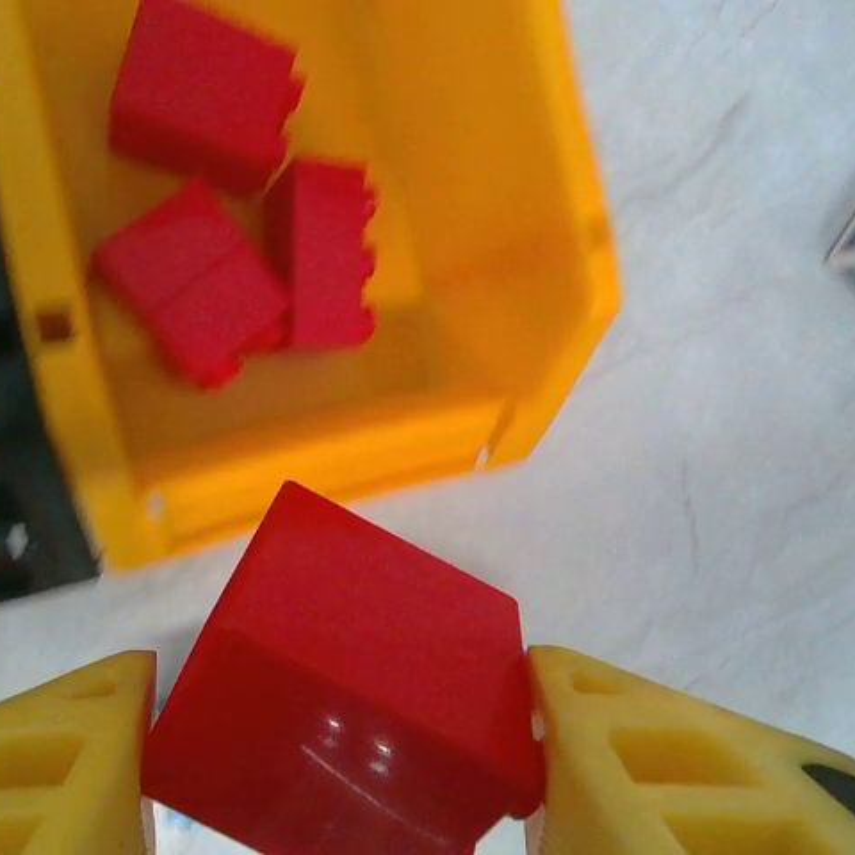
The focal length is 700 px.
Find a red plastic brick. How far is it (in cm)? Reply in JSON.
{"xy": [319, 205], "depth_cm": 18.1}
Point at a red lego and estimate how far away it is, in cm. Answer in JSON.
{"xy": [348, 713], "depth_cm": 7.4}
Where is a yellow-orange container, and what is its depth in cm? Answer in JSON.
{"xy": [446, 93], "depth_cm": 18.3}
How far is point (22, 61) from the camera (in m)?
0.118
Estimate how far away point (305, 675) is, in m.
0.074
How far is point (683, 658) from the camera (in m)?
0.263
